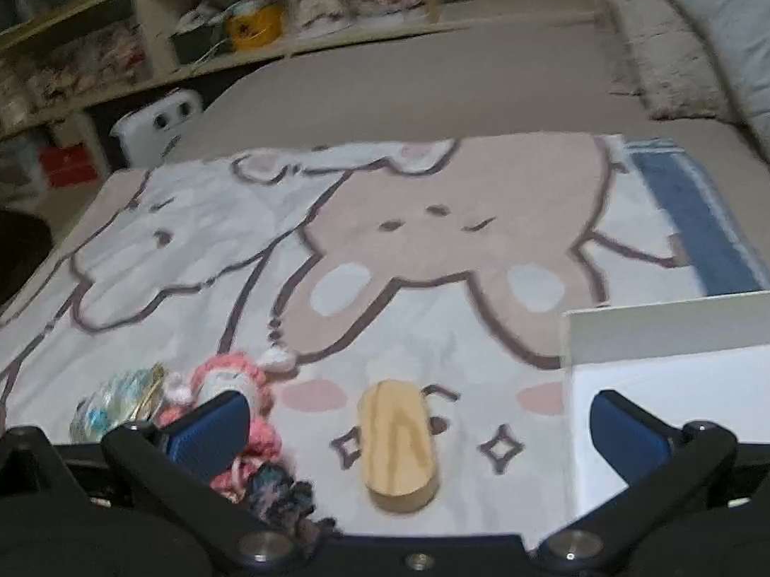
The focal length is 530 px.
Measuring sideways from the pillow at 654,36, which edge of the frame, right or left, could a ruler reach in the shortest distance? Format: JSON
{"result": "right"}
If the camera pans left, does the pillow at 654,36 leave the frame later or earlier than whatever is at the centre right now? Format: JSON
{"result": "earlier"}
